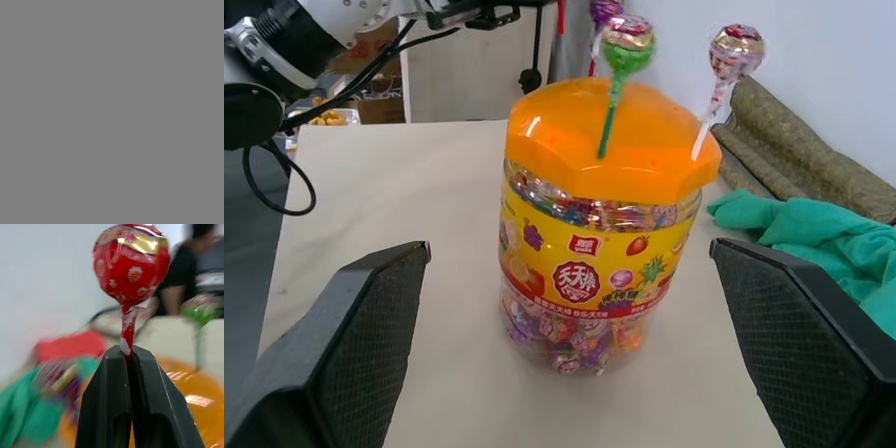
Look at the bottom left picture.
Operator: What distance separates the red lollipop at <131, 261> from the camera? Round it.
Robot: approx. 7 cm
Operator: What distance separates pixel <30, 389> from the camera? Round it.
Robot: approx. 38 cm
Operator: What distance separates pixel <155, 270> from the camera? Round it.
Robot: approx. 8 cm
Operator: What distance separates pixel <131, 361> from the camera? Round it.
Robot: approx. 8 cm
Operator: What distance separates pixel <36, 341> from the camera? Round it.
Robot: approx. 66 cm
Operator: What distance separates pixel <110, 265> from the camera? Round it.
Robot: approx. 8 cm
